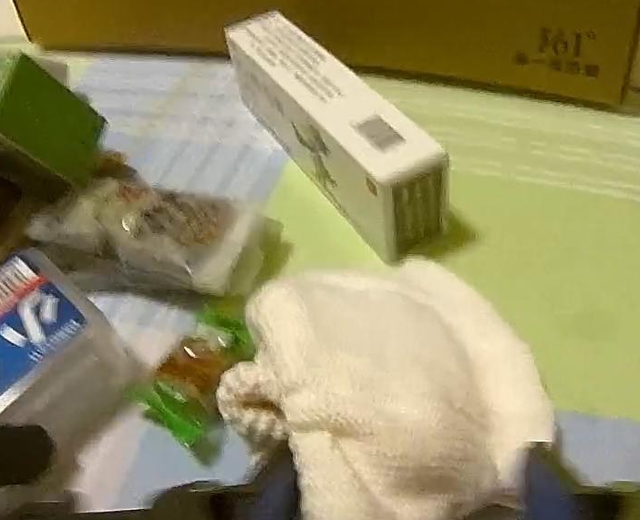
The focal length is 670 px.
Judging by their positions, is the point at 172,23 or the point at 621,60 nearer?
the point at 621,60

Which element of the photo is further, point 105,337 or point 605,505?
point 105,337

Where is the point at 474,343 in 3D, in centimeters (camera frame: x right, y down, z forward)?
(3.6, 2.0, 15.7)

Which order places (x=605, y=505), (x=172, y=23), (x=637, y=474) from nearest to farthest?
(x=605, y=505)
(x=637, y=474)
(x=172, y=23)

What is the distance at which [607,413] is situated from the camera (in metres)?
0.183

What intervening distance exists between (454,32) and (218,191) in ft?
0.387

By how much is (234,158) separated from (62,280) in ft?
0.339

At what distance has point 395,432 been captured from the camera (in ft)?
0.414

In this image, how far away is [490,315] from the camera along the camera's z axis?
16.7cm

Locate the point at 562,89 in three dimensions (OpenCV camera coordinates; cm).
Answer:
(10.2, -7.5, 27.5)

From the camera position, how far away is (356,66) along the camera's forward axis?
308 millimetres

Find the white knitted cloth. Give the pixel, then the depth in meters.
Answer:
(405, 410), 0.129 meters

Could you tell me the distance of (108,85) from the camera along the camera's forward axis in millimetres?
333

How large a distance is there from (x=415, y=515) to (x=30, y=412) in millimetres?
114

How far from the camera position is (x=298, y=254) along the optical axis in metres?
0.240

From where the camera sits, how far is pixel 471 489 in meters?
0.134

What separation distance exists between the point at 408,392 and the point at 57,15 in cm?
31.4

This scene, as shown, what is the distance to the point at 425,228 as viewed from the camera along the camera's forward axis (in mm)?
229
